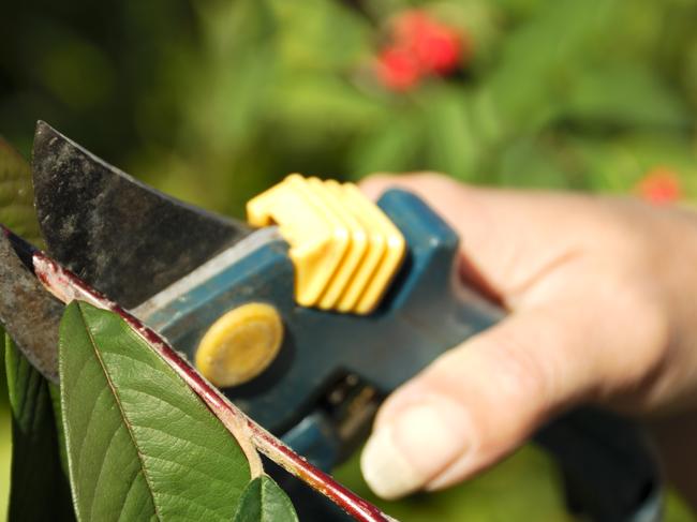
Query: Before I do anything, I need to know how wide the yellow grip near (332, 241) is. (in inches) Digits only.
Result: 1.0
Query: I need the length of the yellow metal bolt. (in inches) Digits only.
Result: 0.7
